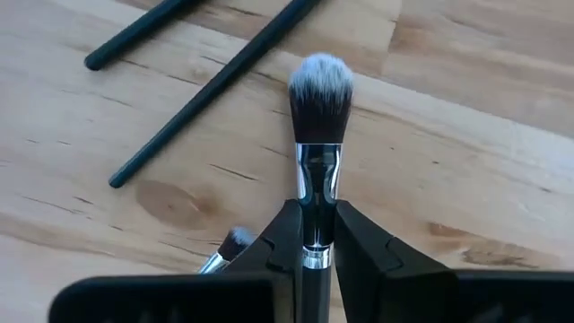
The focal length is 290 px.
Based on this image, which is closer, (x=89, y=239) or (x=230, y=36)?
(x=230, y=36)

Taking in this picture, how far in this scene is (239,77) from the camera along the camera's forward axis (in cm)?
9.7

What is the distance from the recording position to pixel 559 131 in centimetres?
10.2

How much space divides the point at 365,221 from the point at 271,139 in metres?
0.04

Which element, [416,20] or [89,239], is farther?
[89,239]

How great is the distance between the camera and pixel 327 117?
0.09 meters

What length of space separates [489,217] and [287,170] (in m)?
0.08

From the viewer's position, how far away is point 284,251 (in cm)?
6.7

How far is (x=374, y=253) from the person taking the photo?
0.220 ft

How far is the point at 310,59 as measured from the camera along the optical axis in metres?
0.09

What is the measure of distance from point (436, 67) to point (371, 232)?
0.06 meters

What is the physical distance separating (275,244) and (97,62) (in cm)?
8.2

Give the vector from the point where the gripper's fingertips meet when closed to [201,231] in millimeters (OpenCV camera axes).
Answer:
(-46, 8, 4)

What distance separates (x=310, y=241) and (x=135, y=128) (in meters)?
0.07

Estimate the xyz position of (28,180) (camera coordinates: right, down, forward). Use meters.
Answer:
(-0.099, 0.007, 0.108)

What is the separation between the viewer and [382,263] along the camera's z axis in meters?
0.06

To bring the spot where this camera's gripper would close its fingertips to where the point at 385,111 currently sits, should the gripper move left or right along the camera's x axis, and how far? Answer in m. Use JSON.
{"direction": "right", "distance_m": 0.021}

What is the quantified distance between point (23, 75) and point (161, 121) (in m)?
0.05

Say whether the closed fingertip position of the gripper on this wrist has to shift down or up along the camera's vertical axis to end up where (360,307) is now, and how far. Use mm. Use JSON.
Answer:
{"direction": "down", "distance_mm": 17}

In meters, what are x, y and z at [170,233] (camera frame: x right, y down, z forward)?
(-0.048, 0.028, 0.114)

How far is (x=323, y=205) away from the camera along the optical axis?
0.09 meters

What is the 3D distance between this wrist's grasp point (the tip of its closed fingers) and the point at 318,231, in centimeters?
1.5

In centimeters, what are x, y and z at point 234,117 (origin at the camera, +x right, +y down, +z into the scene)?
(-2.0, -1.5, 10.1)

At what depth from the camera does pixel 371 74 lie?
9.7 centimetres
